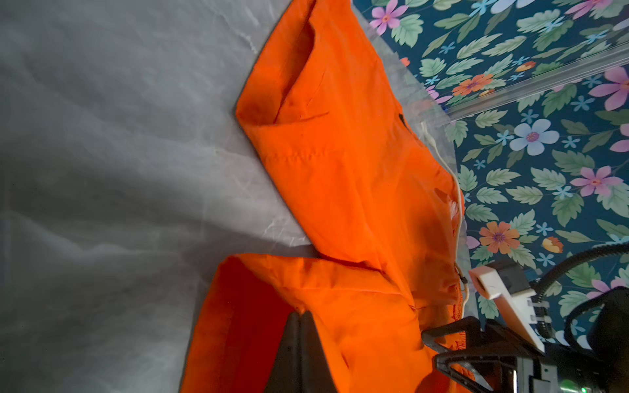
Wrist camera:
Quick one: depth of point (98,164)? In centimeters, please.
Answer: Approx. 9.7cm.
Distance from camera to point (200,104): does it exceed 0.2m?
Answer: No.
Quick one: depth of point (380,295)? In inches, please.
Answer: Approx. 8.2in.
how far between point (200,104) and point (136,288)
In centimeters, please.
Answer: Approx. 9.9cm.
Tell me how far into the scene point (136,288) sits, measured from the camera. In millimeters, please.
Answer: Approx. 101mm.
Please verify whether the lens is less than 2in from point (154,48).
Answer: No.
